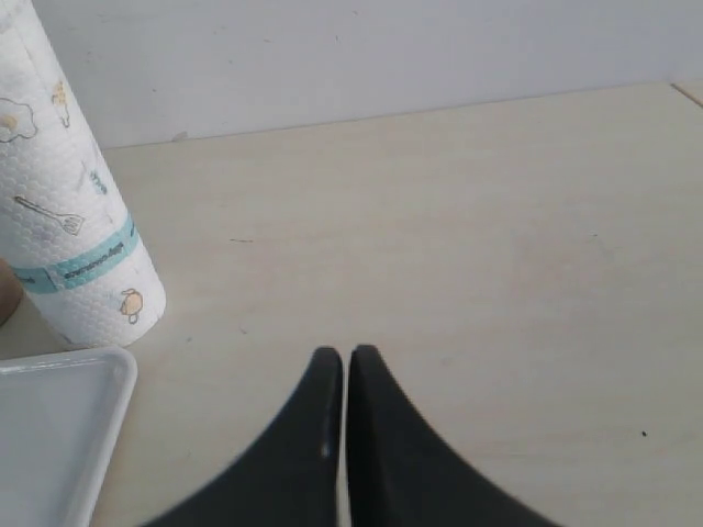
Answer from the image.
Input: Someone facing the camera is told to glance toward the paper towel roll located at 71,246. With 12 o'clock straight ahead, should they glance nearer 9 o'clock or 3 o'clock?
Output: 3 o'clock
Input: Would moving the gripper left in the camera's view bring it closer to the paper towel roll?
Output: yes
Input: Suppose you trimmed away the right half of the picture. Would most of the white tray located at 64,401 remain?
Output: yes
